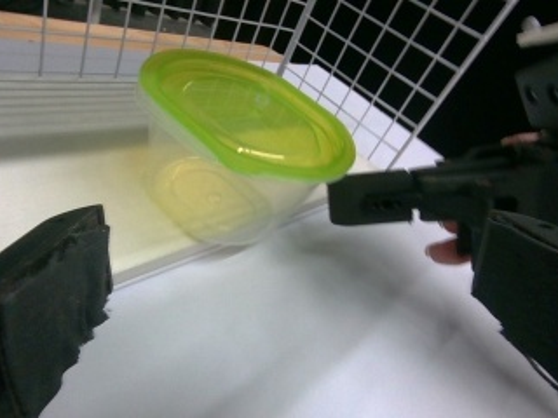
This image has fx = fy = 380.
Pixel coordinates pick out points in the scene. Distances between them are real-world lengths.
As the crow flies, the spot at pixel column 333, row 80 to the spot at pixel column 265, row 101 is 364 millimetres.
Of the spot at pixel column 319, row 331 and the spot at pixel column 473, row 178, the camera is closer to the spot at pixel column 473, row 178.
Measured from the camera, the spot at pixel column 333, row 80 is 538 millimetres away.
The range from the camera to the spot at pixel column 265, row 101 is 205 millimetres.
Comparing the spot at pixel column 511, row 206 and the spot at pixel column 122, row 147, the more distant object is the spot at pixel column 122, row 147.
The camera is separated from the spot at pixel column 471, row 394 by 214 millimetres.
